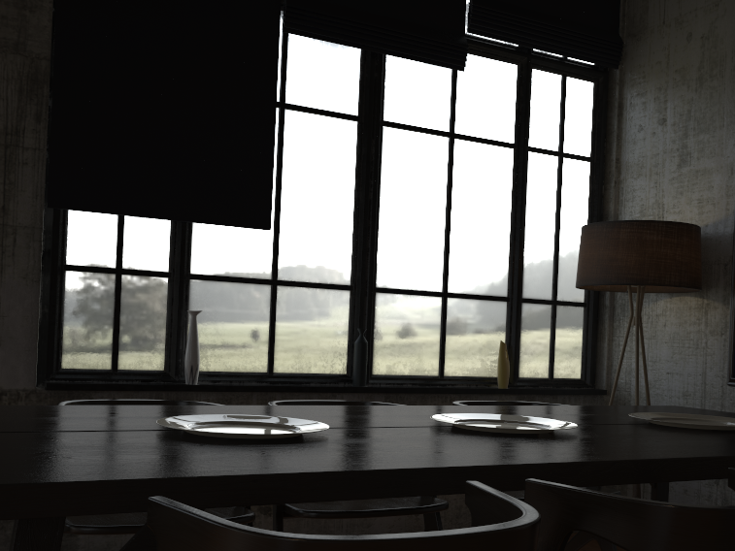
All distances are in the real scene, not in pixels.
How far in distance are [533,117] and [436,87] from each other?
0.80m

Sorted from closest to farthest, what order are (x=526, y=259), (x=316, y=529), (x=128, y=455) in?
1. (x=128, y=455)
2. (x=316, y=529)
3. (x=526, y=259)

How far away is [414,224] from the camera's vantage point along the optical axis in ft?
18.0

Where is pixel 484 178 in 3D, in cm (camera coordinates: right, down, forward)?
(77, -64, 577)

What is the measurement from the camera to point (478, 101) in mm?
5769

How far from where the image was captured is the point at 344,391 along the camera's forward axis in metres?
5.05

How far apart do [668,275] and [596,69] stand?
74.2 inches

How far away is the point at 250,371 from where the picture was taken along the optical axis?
16.2 ft

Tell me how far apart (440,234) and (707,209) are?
168 centimetres

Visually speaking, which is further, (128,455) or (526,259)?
(526,259)

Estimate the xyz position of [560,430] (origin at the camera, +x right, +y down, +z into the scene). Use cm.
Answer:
(70, 56, 309)

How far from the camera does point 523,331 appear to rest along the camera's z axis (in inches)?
232

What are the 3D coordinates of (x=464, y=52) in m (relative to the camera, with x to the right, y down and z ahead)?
(0.62, -1.41, 5.58)

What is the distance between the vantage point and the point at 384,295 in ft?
17.6

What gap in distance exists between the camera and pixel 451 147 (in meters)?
5.64

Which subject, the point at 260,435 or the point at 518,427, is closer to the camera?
the point at 260,435

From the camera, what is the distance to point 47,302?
4.40m

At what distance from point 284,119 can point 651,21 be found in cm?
274

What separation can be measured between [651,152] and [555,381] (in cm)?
169

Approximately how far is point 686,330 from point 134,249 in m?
3.46

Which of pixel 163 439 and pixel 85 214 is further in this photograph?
pixel 85 214

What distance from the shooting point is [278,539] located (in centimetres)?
135

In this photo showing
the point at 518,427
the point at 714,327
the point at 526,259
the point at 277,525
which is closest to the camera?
the point at 518,427
